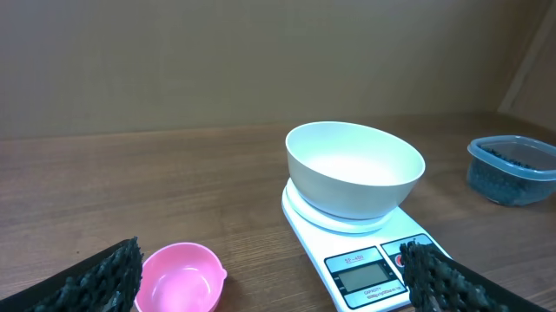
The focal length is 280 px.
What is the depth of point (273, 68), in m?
0.61
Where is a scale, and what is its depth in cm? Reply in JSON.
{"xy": [352, 246], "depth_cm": 31.1}
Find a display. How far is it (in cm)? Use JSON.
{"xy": [367, 276], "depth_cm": 28.3}
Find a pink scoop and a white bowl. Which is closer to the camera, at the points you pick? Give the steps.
Pink scoop: pixel (184, 272), depth ≈ 27.2 cm
White bowl: pixel (356, 165), depth ≈ 42.1 cm
Compare the depths: 27.2 < 42.1
Closer to the camera: pink scoop
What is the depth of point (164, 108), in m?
0.57
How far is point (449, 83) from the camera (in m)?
0.81
